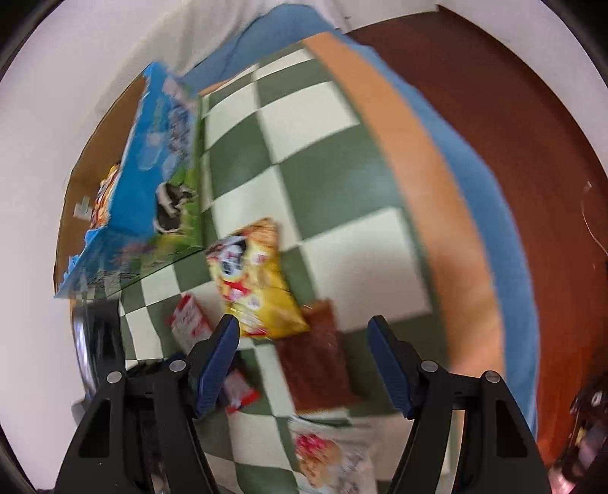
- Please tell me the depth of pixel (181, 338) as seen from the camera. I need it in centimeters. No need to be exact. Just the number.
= 22
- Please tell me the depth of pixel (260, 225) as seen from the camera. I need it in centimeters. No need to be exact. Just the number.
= 19
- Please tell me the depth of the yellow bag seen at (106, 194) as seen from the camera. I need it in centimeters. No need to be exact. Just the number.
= 29
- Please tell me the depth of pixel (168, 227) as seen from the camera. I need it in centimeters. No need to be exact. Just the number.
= 19
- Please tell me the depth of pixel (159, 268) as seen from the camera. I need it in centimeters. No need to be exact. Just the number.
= 25
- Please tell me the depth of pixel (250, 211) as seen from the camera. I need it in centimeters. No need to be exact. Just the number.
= 20
